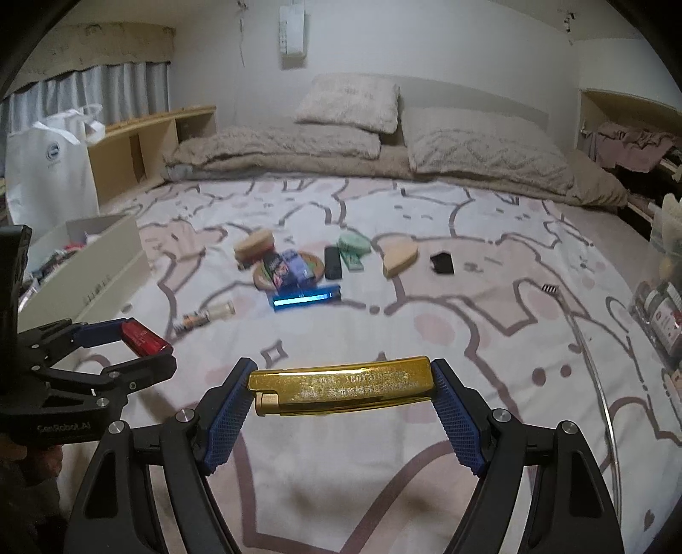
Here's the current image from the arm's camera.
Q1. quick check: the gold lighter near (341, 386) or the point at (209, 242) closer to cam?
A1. Should be the gold lighter near (341, 386).

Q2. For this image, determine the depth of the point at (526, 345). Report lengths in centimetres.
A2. About 23.0 centimetres from the camera.

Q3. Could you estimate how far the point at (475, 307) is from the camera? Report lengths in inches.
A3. I'd say 11.3 inches.

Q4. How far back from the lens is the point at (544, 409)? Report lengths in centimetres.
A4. Looks like 16.7 centimetres.

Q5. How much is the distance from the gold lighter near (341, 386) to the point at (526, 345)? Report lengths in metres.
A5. 0.238 metres

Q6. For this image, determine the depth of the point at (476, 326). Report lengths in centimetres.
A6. Roughly 26.2 centimetres.

